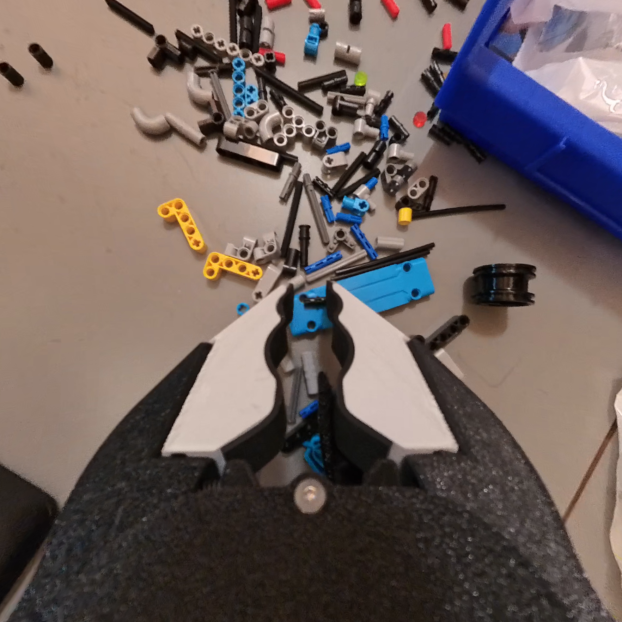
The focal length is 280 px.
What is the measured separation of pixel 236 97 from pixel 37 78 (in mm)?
116

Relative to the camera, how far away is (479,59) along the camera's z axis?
13.1 cm

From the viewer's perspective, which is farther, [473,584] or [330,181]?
[330,181]

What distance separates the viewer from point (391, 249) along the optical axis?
176mm

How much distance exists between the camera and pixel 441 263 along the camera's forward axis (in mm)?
178

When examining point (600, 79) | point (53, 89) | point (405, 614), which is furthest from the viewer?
point (53, 89)

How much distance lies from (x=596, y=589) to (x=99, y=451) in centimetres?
28.1

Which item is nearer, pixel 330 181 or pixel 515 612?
pixel 515 612

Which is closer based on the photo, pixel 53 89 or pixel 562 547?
pixel 562 547

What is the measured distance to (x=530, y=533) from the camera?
4.9 cm

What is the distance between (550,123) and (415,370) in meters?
0.14

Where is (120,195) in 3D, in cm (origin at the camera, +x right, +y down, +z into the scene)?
(-11.1, -6.8, 16.8)

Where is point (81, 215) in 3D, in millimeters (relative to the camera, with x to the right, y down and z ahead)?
(-132, -55, 166)

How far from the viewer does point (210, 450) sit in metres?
0.06

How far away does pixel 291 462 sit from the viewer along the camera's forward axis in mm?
164

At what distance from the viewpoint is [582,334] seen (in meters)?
0.18

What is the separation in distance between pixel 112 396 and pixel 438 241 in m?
0.21

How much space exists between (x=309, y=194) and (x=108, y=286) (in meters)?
0.13

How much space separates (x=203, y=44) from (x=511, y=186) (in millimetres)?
210

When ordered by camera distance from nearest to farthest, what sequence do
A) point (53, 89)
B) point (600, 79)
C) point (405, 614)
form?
1. point (405, 614)
2. point (600, 79)
3. point (53, 89)

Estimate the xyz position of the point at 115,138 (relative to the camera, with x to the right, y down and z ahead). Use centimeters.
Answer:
(-11.5, -10.1, 17.0)

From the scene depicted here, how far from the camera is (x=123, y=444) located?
0.211 ft

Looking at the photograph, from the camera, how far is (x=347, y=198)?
0.17 meters
